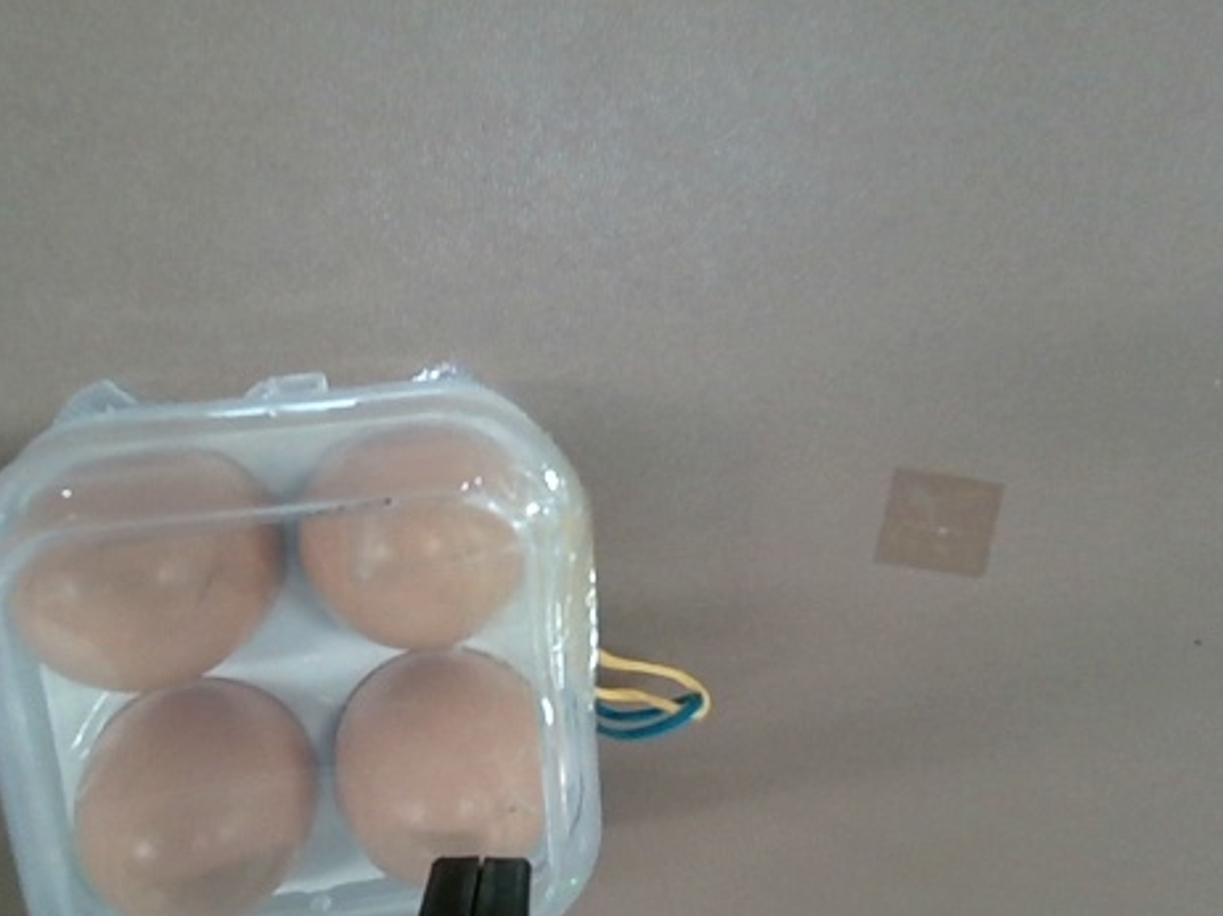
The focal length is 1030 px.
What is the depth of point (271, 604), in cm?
18.3
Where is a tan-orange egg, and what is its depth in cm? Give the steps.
Location: (133, 610)
Opposite edges: (22, 570), (281, 570)
Size in the image = 281 − 22 = 259 px
Real size ≈ 4.1 cm
Distance from the camera = focal length × real size ÷ size in the image = 1030 × 4.1 ÷ 259 = 16.3 cm
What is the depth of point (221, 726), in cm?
18.6
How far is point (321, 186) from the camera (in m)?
0.21
